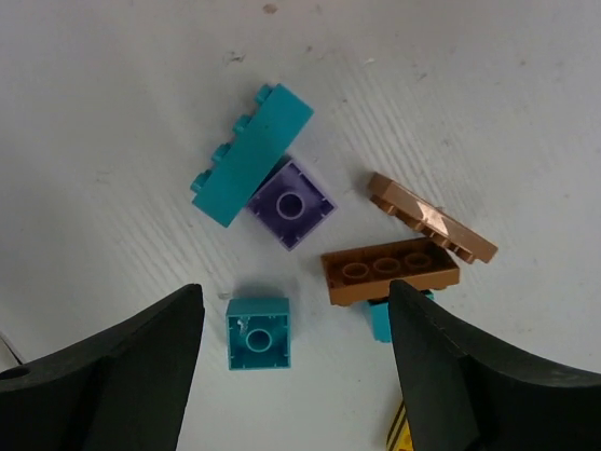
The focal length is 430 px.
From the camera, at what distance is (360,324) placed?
23.8 cm

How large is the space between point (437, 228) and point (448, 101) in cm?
6.6

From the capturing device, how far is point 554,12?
20.4 centimetres

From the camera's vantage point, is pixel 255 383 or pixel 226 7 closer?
pixel 226 7

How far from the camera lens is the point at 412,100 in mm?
210

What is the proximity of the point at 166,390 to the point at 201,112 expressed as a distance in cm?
13.6

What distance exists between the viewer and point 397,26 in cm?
20.2

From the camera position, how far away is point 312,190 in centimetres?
19.9

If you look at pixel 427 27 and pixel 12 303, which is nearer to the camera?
pixel 427 27

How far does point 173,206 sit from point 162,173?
17 millimetres

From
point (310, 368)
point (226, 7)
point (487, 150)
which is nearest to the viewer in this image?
point (226, 7)

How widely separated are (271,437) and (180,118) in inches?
7.45

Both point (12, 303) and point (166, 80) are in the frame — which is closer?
point (166, 80)

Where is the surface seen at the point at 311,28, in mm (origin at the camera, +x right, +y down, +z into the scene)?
(5, -92, 200)

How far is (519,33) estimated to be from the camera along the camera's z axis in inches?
8.09

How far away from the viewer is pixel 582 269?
0.238 metres

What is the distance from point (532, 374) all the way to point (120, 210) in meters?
0.198

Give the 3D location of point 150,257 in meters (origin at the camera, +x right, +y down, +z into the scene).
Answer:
(-0.077, 0.016, 0.221)

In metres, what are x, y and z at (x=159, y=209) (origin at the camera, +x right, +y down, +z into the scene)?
(-0.071, -0.008, 0.216)

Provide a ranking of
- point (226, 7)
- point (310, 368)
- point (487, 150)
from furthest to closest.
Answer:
1. point (310, 368)
2. point (487, 150)
3. point (226, 7)

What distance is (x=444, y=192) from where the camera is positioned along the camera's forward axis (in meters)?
0.223

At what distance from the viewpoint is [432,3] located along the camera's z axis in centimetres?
20.0

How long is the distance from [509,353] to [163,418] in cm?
8.4
